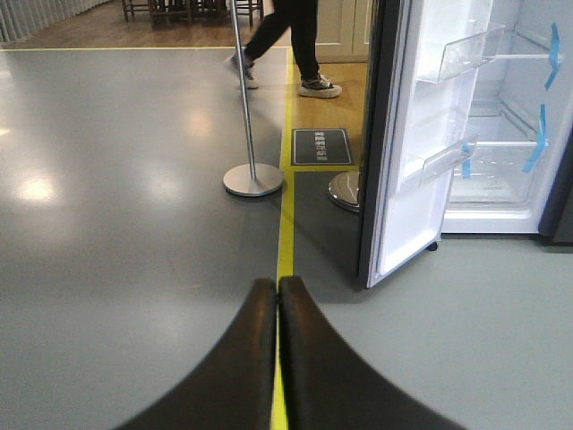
### What depth would a depth sensor at the camera report for point column 107, row 109? A rough figure will do.
Looks like 2.9 m.

### For this image, determine the depth of point column 19, row 105. A rough figure will do.
Estimated at 3.1 m.

### I want to know how far point column 327, row 64 is from the camera. A rough figure will do.
I'd say 3.7 m.

### Which one is deeper in the image, point column 553, row 366 or point column 27, row 192?
Point column 27, row 192.

### At what distance from the camera does point column 463, row 21 appear? A rough figure will do.
1.1 m, roughly.

### Roughly how far is point column 19, row 105 from point column 27, row 192 in the actual scene? A rough figure will do.
1.4 m

